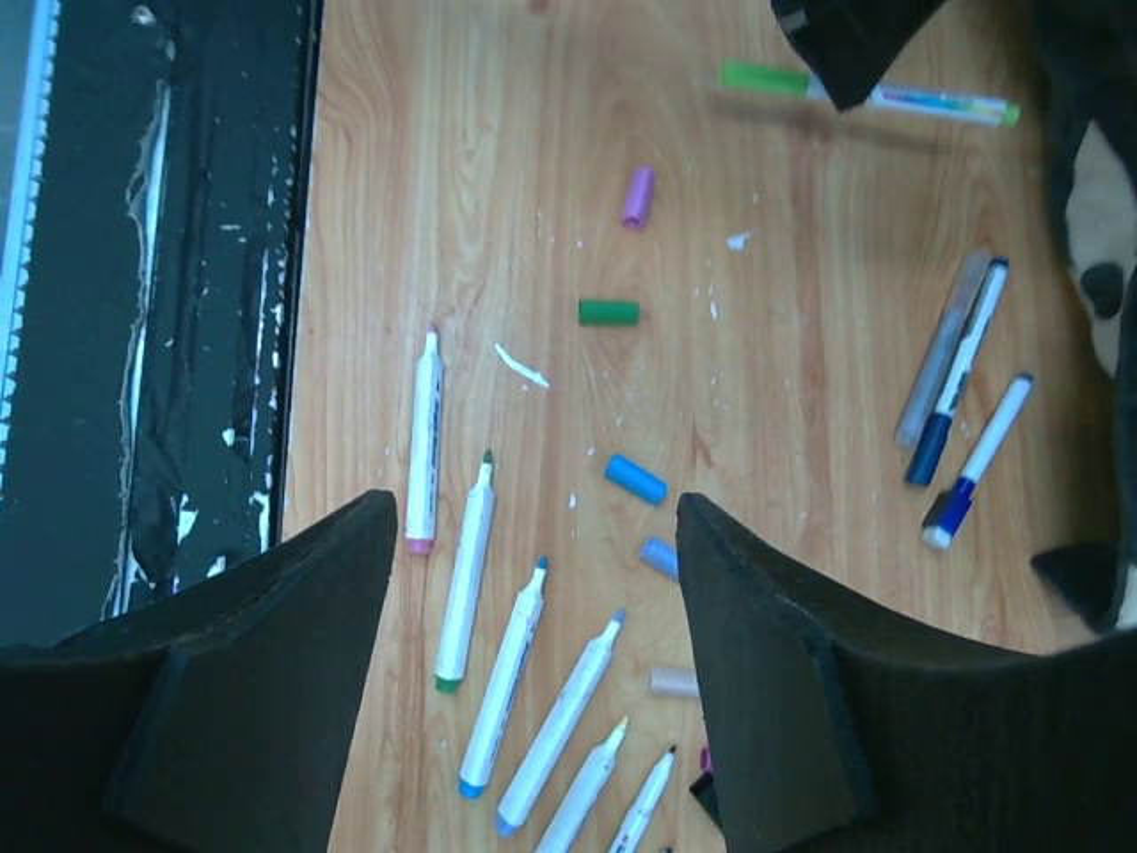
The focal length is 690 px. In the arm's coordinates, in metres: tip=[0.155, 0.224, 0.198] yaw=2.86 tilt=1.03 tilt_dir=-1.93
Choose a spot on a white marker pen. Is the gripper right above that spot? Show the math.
White marker pen: at (507, 674)
Where the gripper would land: (494, 524)
Gap right in the picture ≈ 0.007 m
Gap up in the picture ≈ -0.069 m
Picture right, in the arm's axes = (cos(yaw), sin(yaw)) = (cos(2.86), sin(2.86)) = (-0.961, 0.278)
Picture up, in the arm's axes = (-sin(yaw), cos(yaw)) = (-0.278, -0.961)
Move = gap right × picture right + gap up × picture up = 0.007 × (-0.961, 0.278) + (-0.069) × (-0.278, -0.961) = (0.012, 0.068) m
Goal = tip + move = (0.155, 0.224) + (0.012, 0.068) = (0.167, 0.292) m
Length of the move = √(0.012² + 0.068²) = 0.069 m
Lined up (within 0.02 m)? 0.069 ≥ 0.02, so no
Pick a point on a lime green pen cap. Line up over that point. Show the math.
Lime green pen cap: at (739, 75)
Where the gripper would land: (494, 524)
Gap right in the picture ≈ 0.126 m
Gap up in the picture ≈ 0.240 m
Picture right, in the arm's axes = (cos(yaw), sin(yaw)) = (cos(2.86), sin(2.86)) = (-0.961, 0.278)
Picture up, in the arm's axes = (-sin(yaw), cos(yaw)) = (-0.278, -0.961)
Move = gap right × picture right + gap up × picture up = 0.126 × (-0.961, 0.278) + 0.240 × (-0.278, -0.961) = (-0.188, -0.196) m
Goal = tip + move = (0.155, 0.224) + (-0.188, -0.196) = (-0.033, 0.028) m
Length of the move = √((-0.188)² + (-0.196)²) = 0.272 m
Lined up already (within 0.02 m)? 0.272 ≥ 0.02, so no
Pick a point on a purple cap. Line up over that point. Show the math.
Purple cap: at (636, 205)
Where the gripper would land: (494, 524)
Gap right in the picture ≈ 0.070 m
Gap up in the picture ≈ 0.164 m
Picture right, in the arm's axes = (cos(yaw), sin(yaw)) = (cos(2.86), sin(2.86)) = (-0.961, 0.278)
Picture up, in the arm's axes = (-sin(yaw), cos(yaw)) = (-0.278, -0.961)
Move = gap right × picture right + gap up × picture up = 0.070 × (-0.961, 0.278) + 0.164 × (-0.278, -0.961) = (-0.113, -0.138) m
Goal = tip + move = (0.155, 0.224) + (-0.113, -0.138) = (0.042, 0.086) m
Length of the move = √((-0.113)² + (-0.138)²) = 0.178 m
Lined up already (within 0.02 m)? 0.178 ≥ 0.02, so no
